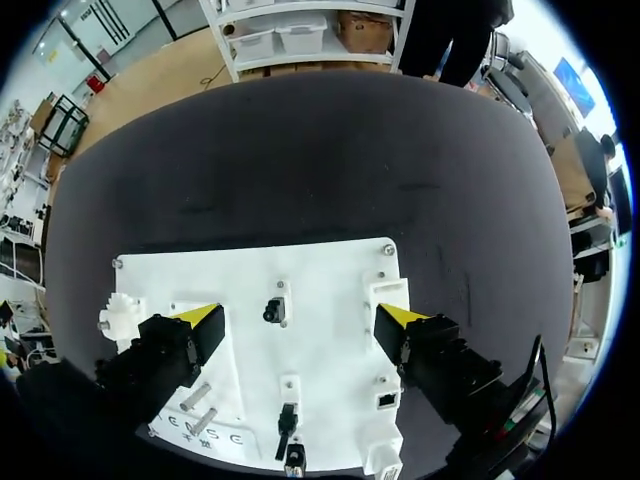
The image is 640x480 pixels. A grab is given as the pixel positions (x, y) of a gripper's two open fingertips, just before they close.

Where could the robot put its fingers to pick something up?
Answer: [[258, 309], [301, 310]]

